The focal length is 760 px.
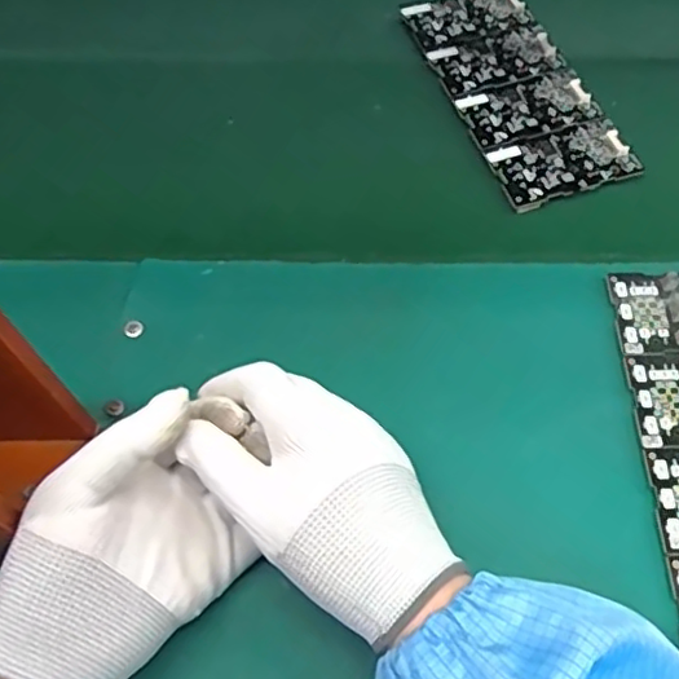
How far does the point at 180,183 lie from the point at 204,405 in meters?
0.43

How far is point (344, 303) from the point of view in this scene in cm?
46.5

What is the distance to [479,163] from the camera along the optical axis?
52.6cm

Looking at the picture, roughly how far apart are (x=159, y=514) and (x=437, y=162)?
12.17 inches

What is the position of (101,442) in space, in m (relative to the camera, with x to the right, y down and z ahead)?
(-0.102, 0.045, 0.344)

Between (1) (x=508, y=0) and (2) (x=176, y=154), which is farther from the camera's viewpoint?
(2) (x=176, y=154)

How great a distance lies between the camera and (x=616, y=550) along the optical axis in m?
0.38

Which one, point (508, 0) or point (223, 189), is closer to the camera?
point (508, 0)

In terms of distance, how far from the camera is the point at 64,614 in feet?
1.08

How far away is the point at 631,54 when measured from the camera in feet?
1.90

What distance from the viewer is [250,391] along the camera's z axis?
1.200 feet

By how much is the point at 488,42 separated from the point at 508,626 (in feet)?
1.52

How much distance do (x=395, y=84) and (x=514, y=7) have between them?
0.13 meters

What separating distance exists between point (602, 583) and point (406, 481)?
120 mm

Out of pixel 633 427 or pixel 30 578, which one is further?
pixel 633 427

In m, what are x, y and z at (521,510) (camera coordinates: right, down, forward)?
(0.097, 0.091, 0.398)

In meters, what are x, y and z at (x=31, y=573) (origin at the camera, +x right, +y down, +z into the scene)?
(-0.124, 0.095, 0.327)

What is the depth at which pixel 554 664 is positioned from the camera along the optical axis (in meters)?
0.28

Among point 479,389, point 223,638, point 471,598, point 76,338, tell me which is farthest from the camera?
point 76,338

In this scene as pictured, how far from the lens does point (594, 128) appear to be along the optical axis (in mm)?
533

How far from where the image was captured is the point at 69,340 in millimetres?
504

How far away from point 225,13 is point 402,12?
157mm

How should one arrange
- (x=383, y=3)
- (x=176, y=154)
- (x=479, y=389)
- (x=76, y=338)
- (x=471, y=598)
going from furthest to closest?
(x=176, y=154) → (x=383, y=3) → (x=76, y=338) → (x=479, y=389) → (x=471, y=598)
